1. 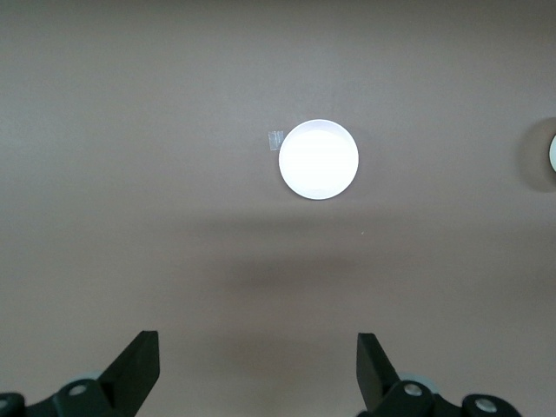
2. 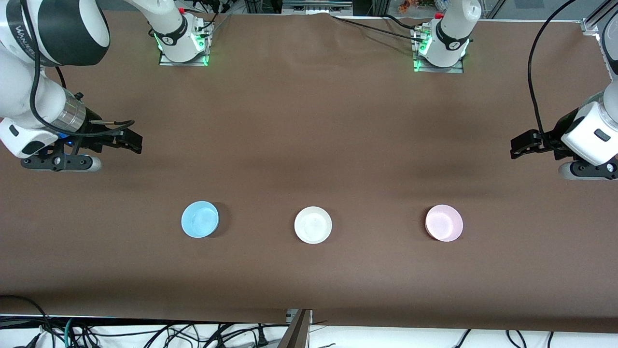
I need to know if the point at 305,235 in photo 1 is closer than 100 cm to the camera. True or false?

true

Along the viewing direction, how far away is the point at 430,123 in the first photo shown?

The point at 430,123 in the first photo shown sits about 53.1 cm away.

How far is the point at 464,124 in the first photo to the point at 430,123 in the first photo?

Roughly 5.4 cm.

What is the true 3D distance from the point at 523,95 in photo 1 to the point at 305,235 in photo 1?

Around 40.5 cm.

